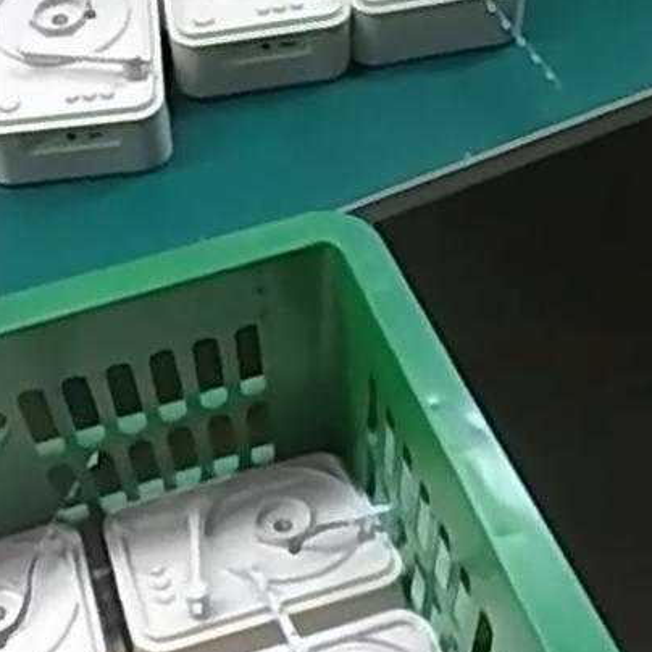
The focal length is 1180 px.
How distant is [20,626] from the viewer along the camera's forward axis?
1.708 ft

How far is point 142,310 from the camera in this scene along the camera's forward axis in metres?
0.481

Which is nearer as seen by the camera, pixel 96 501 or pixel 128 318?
pixel 128 318

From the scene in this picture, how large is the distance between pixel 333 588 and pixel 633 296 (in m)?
0.953

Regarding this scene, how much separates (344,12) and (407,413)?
9.79 inches

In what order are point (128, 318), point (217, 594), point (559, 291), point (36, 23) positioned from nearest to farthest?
point (128, 318) → point (217, 594) → point (36, 23) → point (559, 291)

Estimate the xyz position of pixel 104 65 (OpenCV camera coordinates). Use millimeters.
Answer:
(-112, -132, 583)

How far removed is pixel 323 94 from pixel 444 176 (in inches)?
3.35

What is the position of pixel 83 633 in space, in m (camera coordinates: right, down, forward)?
(-0.106, 0.134, 0.516)

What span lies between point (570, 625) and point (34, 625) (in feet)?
0.815

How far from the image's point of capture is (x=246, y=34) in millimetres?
611

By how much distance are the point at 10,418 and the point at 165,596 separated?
0.110 m

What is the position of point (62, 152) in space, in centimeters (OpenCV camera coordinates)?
(-13.2, -8.7, 58.1)

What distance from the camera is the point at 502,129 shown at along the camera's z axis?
612mm

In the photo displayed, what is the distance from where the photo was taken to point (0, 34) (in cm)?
62.0

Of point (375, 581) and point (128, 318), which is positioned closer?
point (128, 318)

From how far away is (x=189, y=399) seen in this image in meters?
0.547

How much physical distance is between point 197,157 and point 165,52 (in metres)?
0.057

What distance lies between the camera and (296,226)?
48.5cm

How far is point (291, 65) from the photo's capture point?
62.8 centimetres

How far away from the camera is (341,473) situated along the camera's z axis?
59.6 cm

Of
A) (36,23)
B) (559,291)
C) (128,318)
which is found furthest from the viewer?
(559,291)

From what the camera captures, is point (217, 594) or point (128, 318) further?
point (217, 594)
